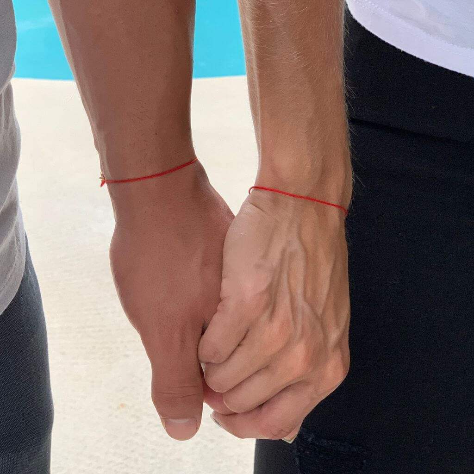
Operator: wondering how long the red string bracelet at <298, 197> is
(Unit: meters)
Robot: Approximately 0.06 m.
Operator: Depth reading at the red string bracelet at <298, 197> in meters?
Robot: I'd estimate 0.52 m.
